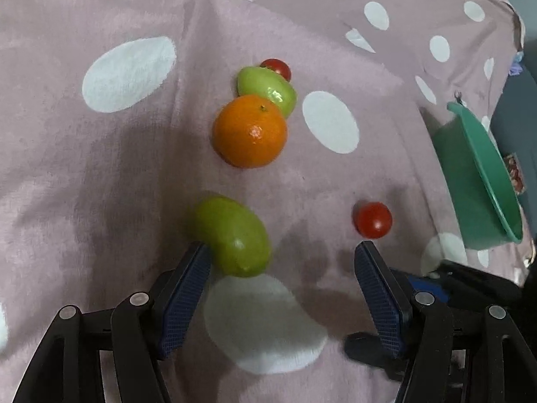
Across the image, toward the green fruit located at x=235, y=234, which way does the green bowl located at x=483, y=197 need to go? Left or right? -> Left.
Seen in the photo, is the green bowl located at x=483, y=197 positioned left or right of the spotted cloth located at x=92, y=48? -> Right.
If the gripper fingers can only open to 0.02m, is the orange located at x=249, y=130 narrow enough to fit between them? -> No.
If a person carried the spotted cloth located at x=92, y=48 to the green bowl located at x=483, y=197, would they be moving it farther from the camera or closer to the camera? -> Farther.
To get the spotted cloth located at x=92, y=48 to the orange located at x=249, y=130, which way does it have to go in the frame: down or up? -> Down.
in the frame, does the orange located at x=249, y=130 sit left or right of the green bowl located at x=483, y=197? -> Left.
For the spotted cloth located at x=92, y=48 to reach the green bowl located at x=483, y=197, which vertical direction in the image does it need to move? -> Down.
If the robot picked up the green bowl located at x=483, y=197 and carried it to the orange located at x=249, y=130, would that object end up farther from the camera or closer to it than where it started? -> Closer.
